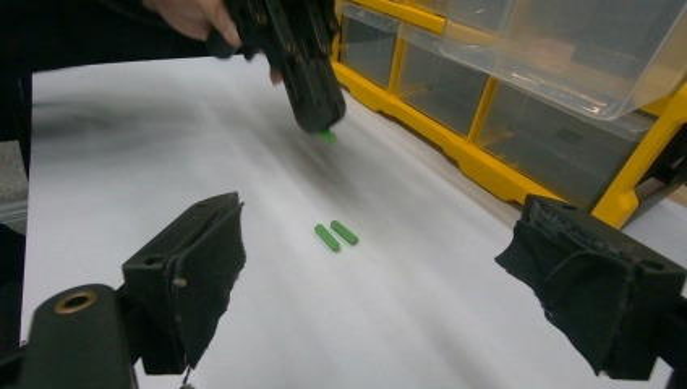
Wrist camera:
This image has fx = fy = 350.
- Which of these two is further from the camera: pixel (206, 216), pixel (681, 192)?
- Pixel (681, 192).
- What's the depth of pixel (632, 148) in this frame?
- 22.3 centimeters.
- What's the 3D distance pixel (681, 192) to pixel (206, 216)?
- 44.8 centimeters.
